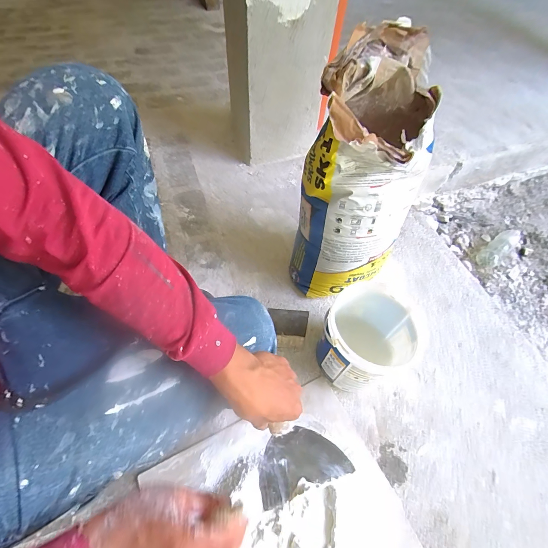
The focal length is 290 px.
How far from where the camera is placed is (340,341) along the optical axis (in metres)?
0.511

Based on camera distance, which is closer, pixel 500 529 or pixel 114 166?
pixel 114 166

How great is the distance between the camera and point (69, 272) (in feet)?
0.912

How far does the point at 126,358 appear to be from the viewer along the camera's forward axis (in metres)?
0.356

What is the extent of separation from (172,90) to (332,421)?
135.7 cm

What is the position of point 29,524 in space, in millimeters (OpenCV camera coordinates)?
(-252, 258, 304)

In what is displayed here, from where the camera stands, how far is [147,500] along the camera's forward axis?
0.303 meters

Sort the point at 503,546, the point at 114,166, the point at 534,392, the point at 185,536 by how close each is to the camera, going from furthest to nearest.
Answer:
1. the point at 534,392
2. the point at 503,546
3. the point at 114,166
4. the point at 185,536

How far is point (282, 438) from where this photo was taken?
42.4 centimetres

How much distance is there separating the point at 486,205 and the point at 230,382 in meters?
1.351

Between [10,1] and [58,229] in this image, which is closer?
[58,229]

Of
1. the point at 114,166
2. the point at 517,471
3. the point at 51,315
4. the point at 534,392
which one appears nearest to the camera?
the point at 51,315

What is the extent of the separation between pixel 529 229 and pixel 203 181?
125.8 cm

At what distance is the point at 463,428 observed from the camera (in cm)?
61.5

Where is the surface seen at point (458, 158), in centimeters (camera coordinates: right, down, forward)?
(64.9, -40.7, 103.8)

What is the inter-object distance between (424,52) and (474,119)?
94.3 centimetres

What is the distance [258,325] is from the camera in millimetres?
460

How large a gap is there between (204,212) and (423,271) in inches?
26.23

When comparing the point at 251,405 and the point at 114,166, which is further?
the point at 114,166

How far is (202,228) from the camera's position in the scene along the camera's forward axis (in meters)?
0.887

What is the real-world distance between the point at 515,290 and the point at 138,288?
4.037ft

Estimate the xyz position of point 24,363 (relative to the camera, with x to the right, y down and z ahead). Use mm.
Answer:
(-277, 100, 326)

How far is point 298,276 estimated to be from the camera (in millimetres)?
750
